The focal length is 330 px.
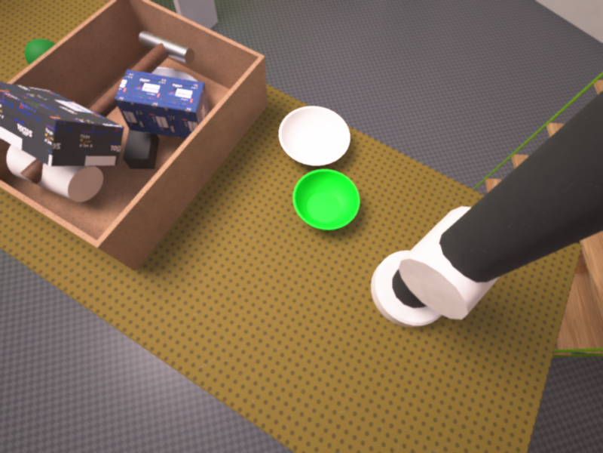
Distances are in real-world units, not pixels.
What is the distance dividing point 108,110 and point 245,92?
23.0 centimetres

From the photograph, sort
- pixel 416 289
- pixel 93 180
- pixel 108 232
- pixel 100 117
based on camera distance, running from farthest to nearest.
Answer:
pixel 93 180 → pixel 100 117 → pixel 108 232 → pixel 416 289

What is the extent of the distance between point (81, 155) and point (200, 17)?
176.6 cm

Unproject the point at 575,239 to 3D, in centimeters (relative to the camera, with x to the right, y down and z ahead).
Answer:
(19.3, 0.9, 23.4)

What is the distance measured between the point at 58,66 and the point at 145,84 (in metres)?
0.181

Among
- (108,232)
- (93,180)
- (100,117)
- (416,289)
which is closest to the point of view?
(416,289)

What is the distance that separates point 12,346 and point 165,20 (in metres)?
1.363

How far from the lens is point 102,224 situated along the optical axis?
1.835 ft

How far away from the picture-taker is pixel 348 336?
518 mm

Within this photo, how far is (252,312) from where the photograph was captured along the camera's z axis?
523 millimetres

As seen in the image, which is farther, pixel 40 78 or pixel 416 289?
pixel 40 78

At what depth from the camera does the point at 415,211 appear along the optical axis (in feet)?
1.990

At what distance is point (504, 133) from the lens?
5.897ft

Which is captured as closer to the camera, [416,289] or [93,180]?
[416,289]

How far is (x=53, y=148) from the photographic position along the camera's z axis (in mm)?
415

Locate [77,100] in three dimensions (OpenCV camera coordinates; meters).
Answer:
(-0.421, -0.237, 0.624)

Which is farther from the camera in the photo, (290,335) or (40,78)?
(40,78)

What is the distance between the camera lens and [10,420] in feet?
3.866

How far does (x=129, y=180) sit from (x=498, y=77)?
214.9 cm

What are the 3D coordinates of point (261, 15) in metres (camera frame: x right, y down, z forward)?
(-0.246, -1.287, 2.031)

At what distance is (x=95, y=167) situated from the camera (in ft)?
1.757

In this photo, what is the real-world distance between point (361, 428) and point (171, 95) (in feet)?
1.865

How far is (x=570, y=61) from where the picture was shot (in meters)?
2.038
